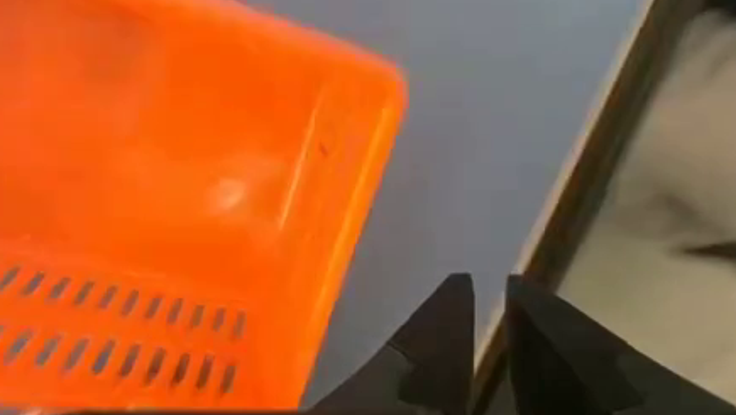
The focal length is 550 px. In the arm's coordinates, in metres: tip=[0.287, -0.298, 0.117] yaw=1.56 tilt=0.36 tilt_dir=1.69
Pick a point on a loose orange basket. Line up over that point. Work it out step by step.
Loose orange basket: at (117, 197)
Going straight down, the gripper lands at: (358, 163)
Offset right in the image ≈ -0.088 m
Offset up in the image ≈ -0.005 m
Image right, in the arm's axes = (cos(yaw), sin(yaw)) = (cos(1.56), sin(1.56)) = (0.011, 1.000)
Image up, in the arm's axes = (-sin(yaw), cos(yaw)) = (-1.000, 0.011)
Move = offset right × image right + offset up × image up = -0.088 × (0.011, 1.000) + (-0.005) × (-1.000, 0.011) = (0.004, -0.088) m
New position = tip + move = (0.287, -0.298) + (0.004, -0.088) = (0.291, -0.386) m
Length of the move = √(0.004² + (-0.088)²) = 0.088 m
Lined up to begin with (within 0.02 m)? 0.088 ≥ 0.02, so no
